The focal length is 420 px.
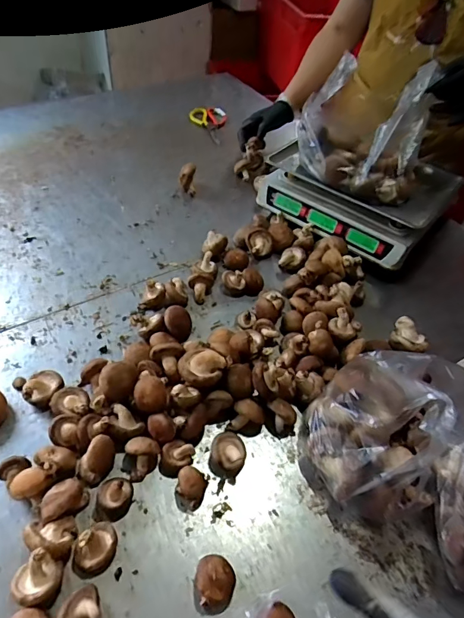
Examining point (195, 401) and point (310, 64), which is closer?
point (195, 401)

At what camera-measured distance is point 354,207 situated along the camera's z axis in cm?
81.8

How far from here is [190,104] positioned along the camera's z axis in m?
1.319

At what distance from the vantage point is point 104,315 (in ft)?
2.279

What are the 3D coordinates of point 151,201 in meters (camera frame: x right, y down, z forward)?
(-0.176, -0.236, 0.924)

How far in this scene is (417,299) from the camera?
79.5cm

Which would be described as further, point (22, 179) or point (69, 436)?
point (22, 179)

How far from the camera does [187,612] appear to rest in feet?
1.444

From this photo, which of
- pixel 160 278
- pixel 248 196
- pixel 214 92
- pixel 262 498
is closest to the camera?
pixel 262 498

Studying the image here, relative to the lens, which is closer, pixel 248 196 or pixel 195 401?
pixel 195 401

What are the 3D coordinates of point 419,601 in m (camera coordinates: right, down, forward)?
(0.204, 0.319, 0.462)

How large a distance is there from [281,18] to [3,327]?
1747mm

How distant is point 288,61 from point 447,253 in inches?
46.96

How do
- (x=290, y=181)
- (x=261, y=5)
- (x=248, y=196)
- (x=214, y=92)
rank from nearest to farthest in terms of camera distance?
(x=290, y=181)
(x=248, y=196)
(x=214, y=92)
(x=261, y=5)

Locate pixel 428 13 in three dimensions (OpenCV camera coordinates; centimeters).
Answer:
(39.4, -59.3, 85.0)

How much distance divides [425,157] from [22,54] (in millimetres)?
2131

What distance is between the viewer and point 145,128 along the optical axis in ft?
3.824

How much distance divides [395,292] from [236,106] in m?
0.862

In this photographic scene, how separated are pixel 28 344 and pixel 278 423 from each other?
395mm

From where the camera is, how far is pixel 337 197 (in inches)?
32.83

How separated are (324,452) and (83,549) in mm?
288

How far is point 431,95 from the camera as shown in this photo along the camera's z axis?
77.3cm

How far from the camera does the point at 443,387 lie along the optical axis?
18.89 inches
